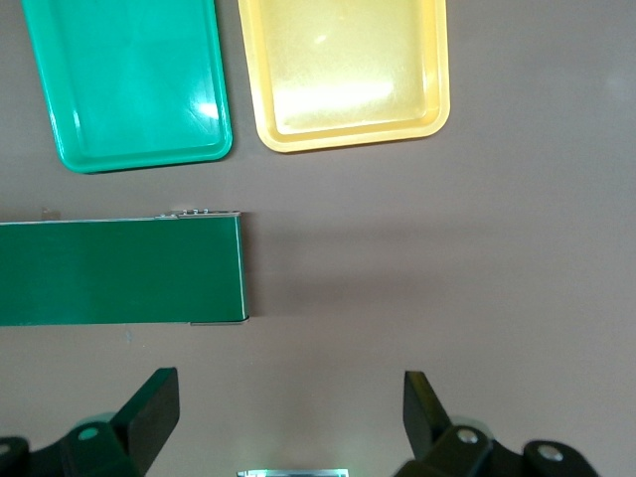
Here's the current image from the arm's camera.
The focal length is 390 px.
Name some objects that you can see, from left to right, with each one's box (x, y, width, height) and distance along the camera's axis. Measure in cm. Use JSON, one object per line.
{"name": "green plastic tray", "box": [0, 213, 247, 113], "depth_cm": 53.0}
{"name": "green plastic tray", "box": [23, 0, 210, 173], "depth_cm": 54.5}
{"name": "yellow plastic tray", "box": [239, 0, 211, 152], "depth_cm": 53.6}

